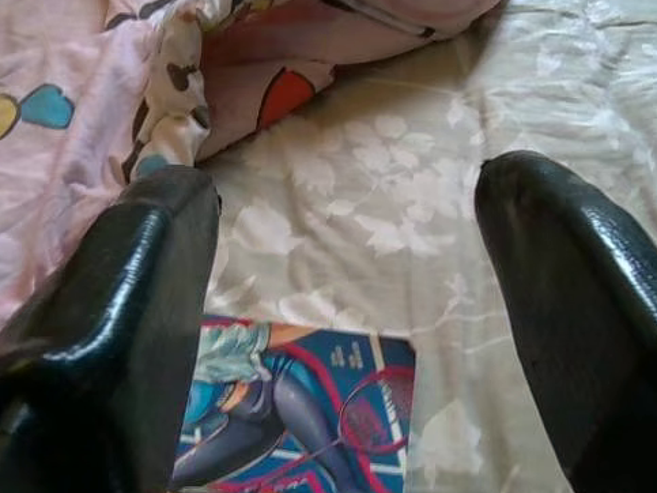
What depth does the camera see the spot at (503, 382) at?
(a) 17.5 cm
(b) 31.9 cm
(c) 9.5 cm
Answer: b
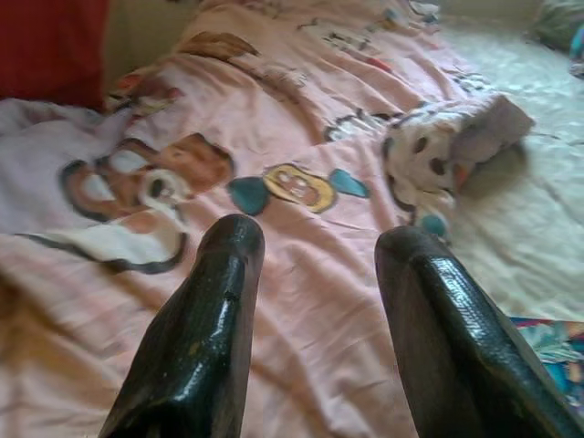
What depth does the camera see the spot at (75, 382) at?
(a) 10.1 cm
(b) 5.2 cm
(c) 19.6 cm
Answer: c
